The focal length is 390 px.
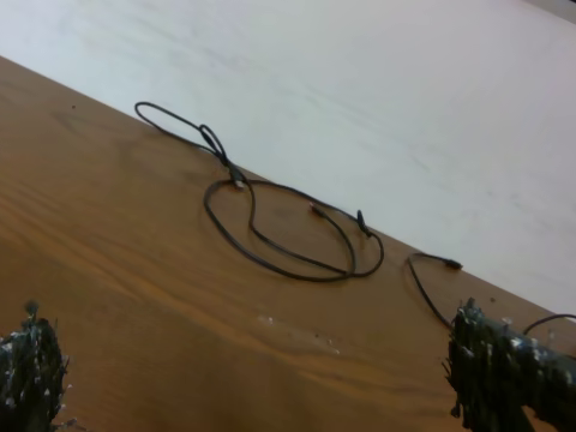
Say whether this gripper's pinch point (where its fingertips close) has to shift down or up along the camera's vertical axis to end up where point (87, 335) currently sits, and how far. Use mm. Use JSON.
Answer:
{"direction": "down", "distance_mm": 53}

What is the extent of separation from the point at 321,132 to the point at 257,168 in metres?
0.116

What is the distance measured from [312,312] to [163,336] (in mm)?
168

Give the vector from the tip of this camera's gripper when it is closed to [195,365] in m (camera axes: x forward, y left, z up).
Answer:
(0.199, 0.061, -0.081)

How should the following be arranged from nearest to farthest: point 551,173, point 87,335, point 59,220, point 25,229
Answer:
point 87,335 < point 25,229 < point 59,220 < point 551,173

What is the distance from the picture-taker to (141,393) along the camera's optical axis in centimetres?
25.5

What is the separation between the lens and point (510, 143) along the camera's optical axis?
1.943 feet

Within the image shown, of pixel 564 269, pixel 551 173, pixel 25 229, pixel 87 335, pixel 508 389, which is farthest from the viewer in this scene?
pixel 564 269

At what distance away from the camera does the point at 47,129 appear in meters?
0.471

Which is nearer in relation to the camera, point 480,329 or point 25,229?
point 480,329

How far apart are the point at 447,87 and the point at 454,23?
8.0 centimetres

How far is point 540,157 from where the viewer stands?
59.8 cm

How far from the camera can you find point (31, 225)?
1.083 feet

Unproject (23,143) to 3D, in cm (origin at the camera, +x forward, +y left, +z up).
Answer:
(42.5, 31.1, 8.6)

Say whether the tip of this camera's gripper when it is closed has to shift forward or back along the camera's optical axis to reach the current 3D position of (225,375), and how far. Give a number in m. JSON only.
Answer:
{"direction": "forward", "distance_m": 0.205}

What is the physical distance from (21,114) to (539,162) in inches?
28.52

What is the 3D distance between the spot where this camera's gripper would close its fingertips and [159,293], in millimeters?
265

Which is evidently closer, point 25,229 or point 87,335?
point 87,335

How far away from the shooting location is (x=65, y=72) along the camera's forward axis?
582mm

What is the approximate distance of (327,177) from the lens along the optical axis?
0.633 meters

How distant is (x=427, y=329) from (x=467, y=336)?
0.435 metres

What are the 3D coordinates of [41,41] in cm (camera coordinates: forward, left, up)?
(56.3, 38.4, 27.3)

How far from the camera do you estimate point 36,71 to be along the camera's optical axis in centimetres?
58.4

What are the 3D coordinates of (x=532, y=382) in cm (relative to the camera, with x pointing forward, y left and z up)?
(7.0, -4.1, -2.8)

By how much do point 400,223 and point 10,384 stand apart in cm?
63.3

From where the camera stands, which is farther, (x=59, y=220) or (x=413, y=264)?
(x=413, y=264)

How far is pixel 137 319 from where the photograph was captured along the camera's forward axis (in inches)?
11.88
